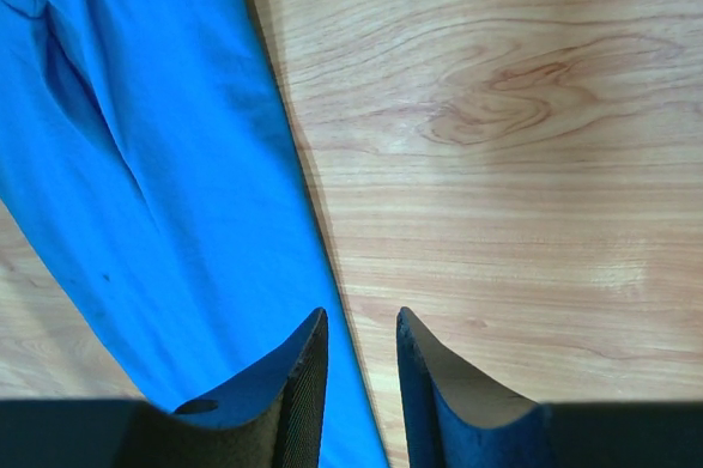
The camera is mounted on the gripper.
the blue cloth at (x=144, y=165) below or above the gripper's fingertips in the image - above
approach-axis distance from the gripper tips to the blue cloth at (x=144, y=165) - 94 mm
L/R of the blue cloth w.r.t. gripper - left
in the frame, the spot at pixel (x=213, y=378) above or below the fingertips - below
